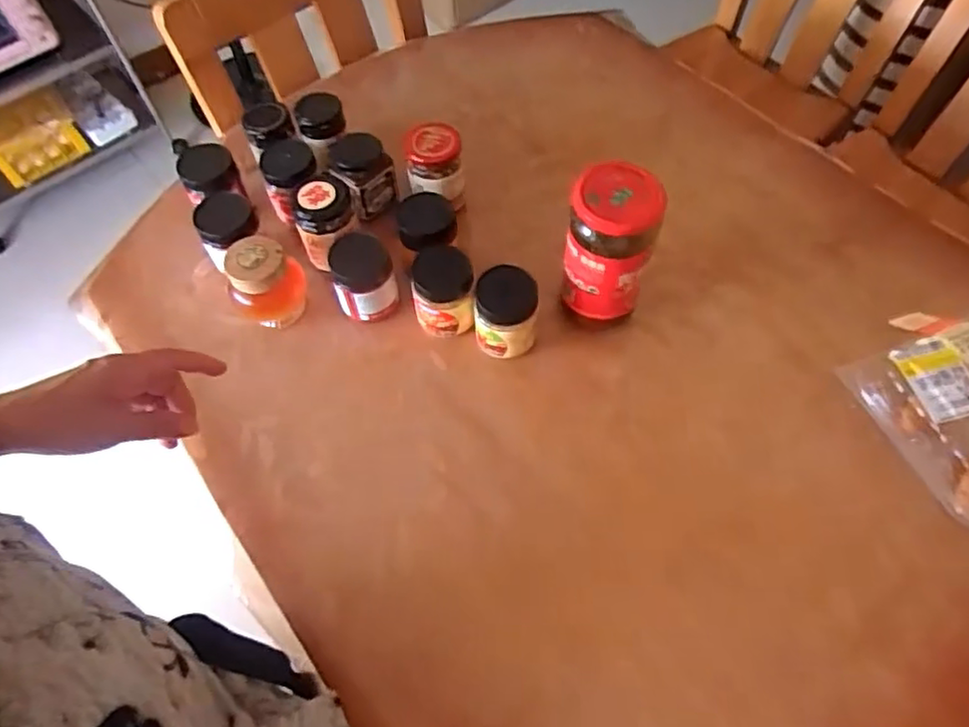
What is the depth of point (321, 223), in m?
0.694
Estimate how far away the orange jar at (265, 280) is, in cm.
70.9
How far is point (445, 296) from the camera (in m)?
0.672
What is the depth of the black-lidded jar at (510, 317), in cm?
67.8
